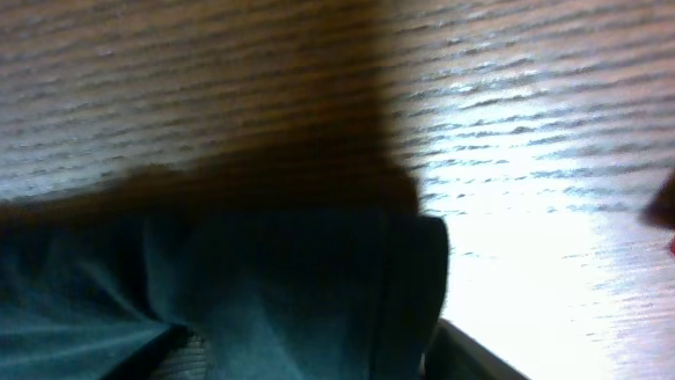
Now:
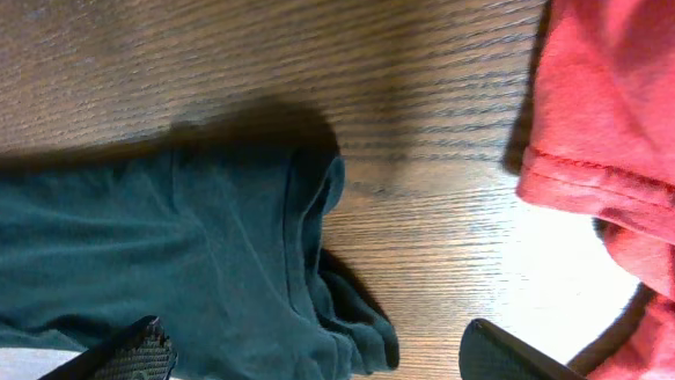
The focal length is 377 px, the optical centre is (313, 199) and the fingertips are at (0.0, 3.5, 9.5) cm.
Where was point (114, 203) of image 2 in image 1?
[27, 312]
